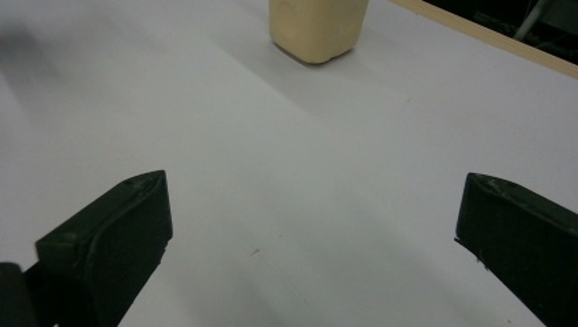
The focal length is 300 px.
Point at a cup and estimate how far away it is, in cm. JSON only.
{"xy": [316, 27], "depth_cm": 27.5}
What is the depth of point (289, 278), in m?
0.178
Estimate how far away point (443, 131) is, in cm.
26.4
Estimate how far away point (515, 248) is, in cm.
6.9
